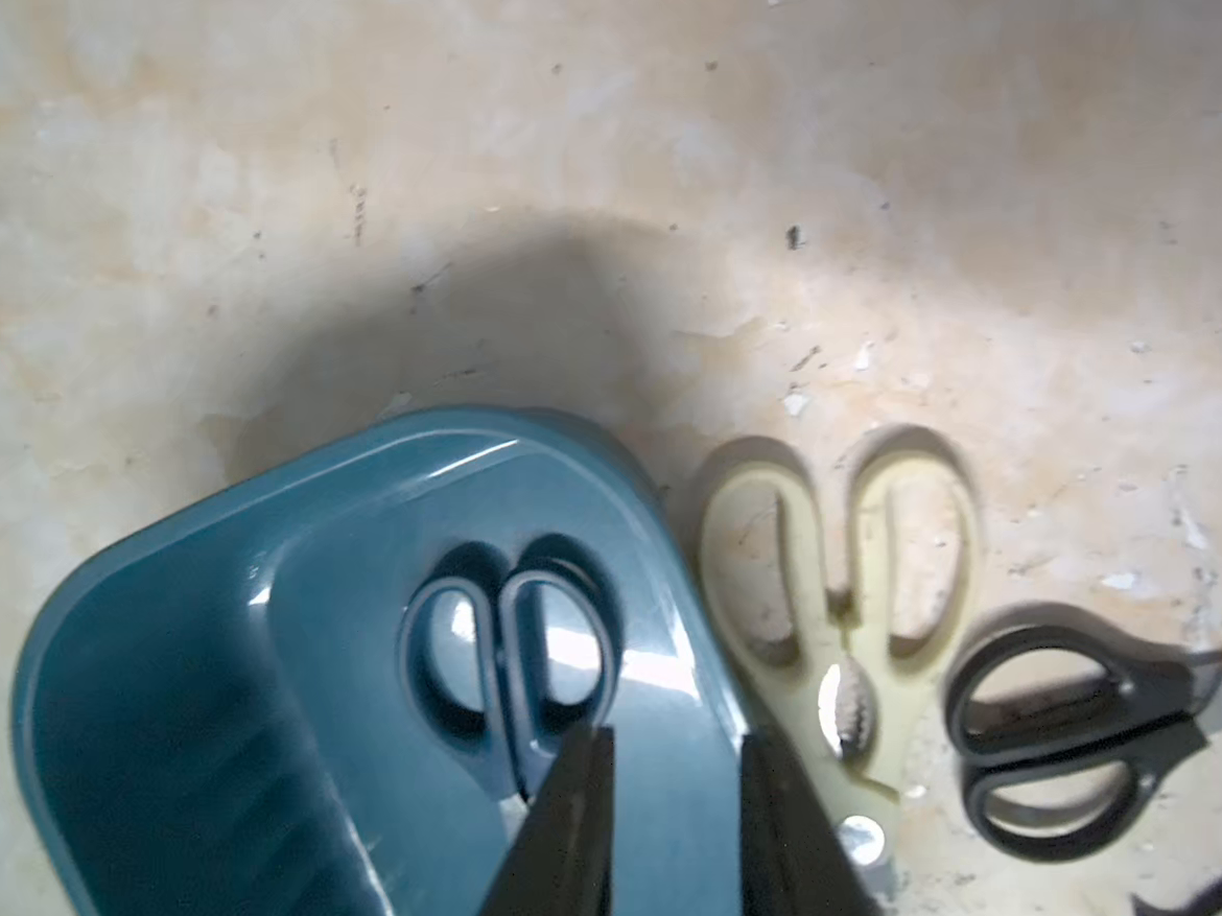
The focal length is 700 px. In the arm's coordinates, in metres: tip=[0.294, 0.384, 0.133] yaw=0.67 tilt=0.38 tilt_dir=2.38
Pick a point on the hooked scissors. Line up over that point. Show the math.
Hooked scissors: pixel (853, 778)
Where the gripper would land: (674, 514)
Offset right in the picture ≈ 0.056 m
Offset up in the picture ≈ -0.078 m
Picture right, in the arm's axes = (cos(yaw), sin(yaw)) = (cos(0.67), sin(0.67)) = (0.784, 0.621)
Picture up, in the arm's axes = (-sin(yaw), cos(yaw)) = (-0.621, 0.784)
Move = offset right * picture right + offset up * picture up = 0.056 * (0.784, 0.621) + (-0.078) * (-0.621, 0.784) = (0.092, -0.026) m
Goal = tip + move = (0.294, 0.384) + (0.092, -0.026) = (0.386, 0.358) m
Distance to move = sqrt(0.092^2 + (-0.026)^2) = 0.096 m
Lined up before moving (within 0.02 m)? 0.096 >= 0.02, so no
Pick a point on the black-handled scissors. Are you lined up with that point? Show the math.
Black-handled scissors: pixel (1138, 722)
Where the gripper would land: (674, 514)
Offset right in the picture ≈ 0.135 m
Offset up in the picture ≈ -0.053 m
Picture right, in the arm's axes = (cos(yaw), sin(yaw)) = (cos(0.67), sin(0.67)) = (0.784, 0.621)
Picture up, in the arm's axes = (-sin(yaw), cos(yaw)) = (-0.621, 0.784)
Move = offset right * picture right + offset up * picture up = 0.135 * (0.784, 0.621) + (-0.053) * (-0.621, 0.784) = (0.139, 0.042) m
Goal = tip + move = (0.294, 0.384) + (0.139, 0.042) = (0.433, 0.426) m
Distance to move = sqrt(0.139^2 + 0.042^2) = 0.145 m
Lined up (within 0.02 m)? 0.145 >= 0.02, so no
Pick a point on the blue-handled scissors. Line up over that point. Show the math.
Blue-handled scissors: pixel (484, 690)
Where the gripper would land: (674, 514)
Offset right in the picture ≈ -0.055 m
Offset up in the picture ≈ -0.046 m
Picture right, in the arm's axes = (cos(yaw), sin(yaw)) = (cos(0.67), sin(0.67)) = (0.784, 0.621)
Picture up, in the arm's axes = (-sin(yaw), cos(yaw)) = (-0.621, 0.784)
Move = offset right * picture right + offset up * picture up = -0.055 * (0.784, 0.621) + (-0.046) * (-0.621, 0.784) = (-0.015, -0.070) m
Goal = tip + move = (0.294, 0.384) + (-0.015, -0.070) = (0.279, 0.314) m
Distance to move = sqrt((-0.015)^2 + (-0.070)^2) = 0.072 m
Lined up before moving (within 0.02 m)? 0.072 >= 0.02, so no
